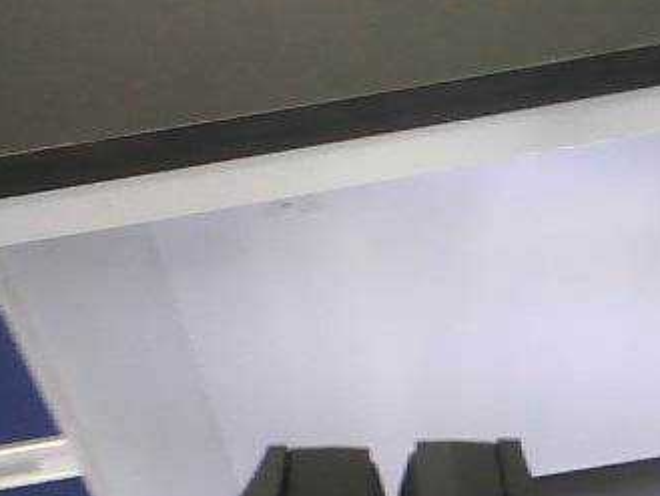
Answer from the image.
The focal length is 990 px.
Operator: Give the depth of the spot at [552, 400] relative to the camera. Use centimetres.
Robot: 115.8 cm.
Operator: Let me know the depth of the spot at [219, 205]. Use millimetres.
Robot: 545 mm.
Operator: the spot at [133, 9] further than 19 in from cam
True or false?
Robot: True.
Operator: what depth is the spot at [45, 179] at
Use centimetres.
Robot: 51.7 cm.
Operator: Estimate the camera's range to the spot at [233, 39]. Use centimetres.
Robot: 57.2 cm.
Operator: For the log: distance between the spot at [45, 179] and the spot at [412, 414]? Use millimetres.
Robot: 729 mm.
